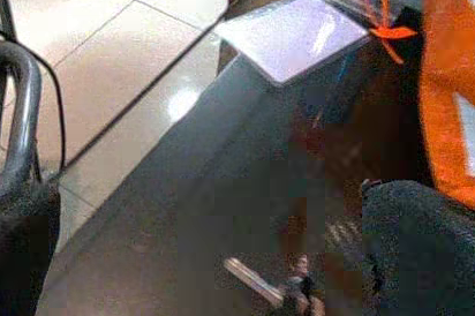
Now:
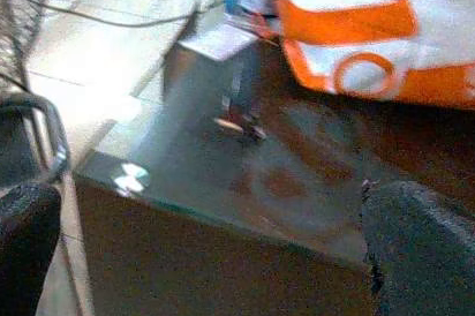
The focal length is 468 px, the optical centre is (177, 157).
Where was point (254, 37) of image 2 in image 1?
[357, 30]
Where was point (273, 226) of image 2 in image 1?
out of view
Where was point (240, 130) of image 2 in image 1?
[271, 286]
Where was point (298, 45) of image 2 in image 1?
[453, 104]
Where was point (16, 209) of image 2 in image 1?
on the gripper
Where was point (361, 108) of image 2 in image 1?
out of view
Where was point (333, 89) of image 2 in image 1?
out of view
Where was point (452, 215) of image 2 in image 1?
on the gripper
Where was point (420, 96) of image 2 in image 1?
out of view
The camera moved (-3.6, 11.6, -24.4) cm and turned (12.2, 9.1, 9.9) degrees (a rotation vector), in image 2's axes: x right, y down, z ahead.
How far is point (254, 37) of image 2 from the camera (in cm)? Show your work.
Match in image 1: (357, 30)
Lens distortion: small
Corrected for the turn = (357, 30) rotated by (-12.2, -9.1, -9.9) degrees = (257, 115)
Disparity in y = 115 - 37 = 78 px
Pixels from centre = 115 - 157 = -42 px
Depth = (focal length * move down - pixels from centre * move ahead) / disparity = (468 * 11.6 - (-42) * (-24.4)) / 78 = (5428.8 - 1024.8) / 78 = 4404 / 78 = 56.5 cm
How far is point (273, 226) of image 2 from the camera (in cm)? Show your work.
Match in image 1: out of view, so can't triangulate
Estimated depth ≈ 35.1 cm
